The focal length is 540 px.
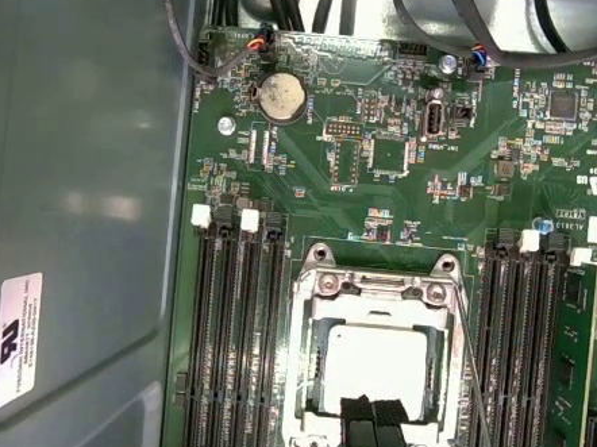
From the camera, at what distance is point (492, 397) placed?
0.23 metres

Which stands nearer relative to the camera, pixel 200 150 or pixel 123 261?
pixel 123 261

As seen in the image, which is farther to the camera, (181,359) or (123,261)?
(181,359)

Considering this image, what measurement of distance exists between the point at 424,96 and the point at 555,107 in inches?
2.26

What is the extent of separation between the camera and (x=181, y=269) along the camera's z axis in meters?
0.24

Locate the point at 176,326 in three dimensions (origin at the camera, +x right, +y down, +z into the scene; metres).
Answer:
(-0.054, 0.045, 0.241)

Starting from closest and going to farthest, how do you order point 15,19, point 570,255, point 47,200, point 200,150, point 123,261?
point 15,19 → point 47,200 → point 123,261 → point 570,255 → point 200,150

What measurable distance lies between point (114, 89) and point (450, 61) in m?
0.14

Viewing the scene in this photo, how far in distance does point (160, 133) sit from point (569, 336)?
0.18 metres

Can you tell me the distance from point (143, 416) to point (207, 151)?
118mm

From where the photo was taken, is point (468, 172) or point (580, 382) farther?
point (468, 172)

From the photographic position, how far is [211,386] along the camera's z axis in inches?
9.31

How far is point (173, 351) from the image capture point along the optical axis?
242 mm

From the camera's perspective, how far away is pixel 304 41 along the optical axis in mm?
235

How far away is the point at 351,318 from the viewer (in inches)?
8.93

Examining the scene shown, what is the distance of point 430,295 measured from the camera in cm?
22.3

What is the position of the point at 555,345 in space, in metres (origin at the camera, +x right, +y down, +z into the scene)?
(0.109, 0.052, 0.219)

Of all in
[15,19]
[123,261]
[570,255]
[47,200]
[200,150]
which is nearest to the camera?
[15,19]

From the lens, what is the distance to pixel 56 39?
137 mm

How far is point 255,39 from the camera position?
8.46 inches

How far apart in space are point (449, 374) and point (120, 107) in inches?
6.66

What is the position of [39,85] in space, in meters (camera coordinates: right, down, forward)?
(-0.062, -0.033, 0.132)

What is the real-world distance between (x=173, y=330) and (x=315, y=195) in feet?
0.28
